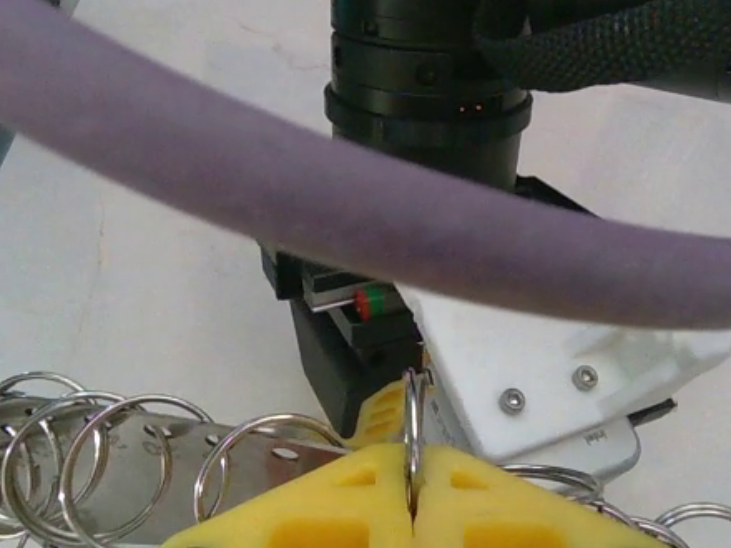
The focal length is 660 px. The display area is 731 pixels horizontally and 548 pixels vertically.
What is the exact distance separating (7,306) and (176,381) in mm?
78

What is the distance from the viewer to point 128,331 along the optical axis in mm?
277

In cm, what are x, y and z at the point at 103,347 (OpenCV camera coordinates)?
(-10.4, 2.9, 26.9)

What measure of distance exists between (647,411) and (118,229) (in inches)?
10.02

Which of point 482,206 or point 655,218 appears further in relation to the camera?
point 655,218

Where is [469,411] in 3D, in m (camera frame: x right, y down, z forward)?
(0.022, 0.029, 0.137)

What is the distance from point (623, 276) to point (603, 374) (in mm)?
87

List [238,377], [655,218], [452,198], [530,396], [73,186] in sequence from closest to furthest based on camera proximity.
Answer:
1. [452,198]
2. [530,396]
3. [238,377]
4. [73,186]
5. [655,218]

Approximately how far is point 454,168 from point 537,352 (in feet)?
0.177

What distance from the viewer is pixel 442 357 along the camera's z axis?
143 millimetres

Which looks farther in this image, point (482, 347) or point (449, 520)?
point (482, 347)

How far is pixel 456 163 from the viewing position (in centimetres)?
16.9

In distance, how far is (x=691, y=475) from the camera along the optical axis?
273mm

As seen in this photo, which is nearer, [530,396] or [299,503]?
[299,503]

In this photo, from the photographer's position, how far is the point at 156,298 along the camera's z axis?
0.957 ft

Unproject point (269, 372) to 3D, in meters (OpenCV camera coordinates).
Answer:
(-0.039, 0.041, 0.275)

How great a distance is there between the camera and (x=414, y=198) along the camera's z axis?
0.058 m

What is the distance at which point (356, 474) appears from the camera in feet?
0.272

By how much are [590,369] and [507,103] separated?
7.1 centimetres

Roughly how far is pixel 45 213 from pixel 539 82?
26.4cm

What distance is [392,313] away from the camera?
0.185 metres

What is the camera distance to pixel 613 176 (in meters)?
0.435

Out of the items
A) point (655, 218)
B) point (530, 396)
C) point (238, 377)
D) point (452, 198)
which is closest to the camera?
point (452, 198)
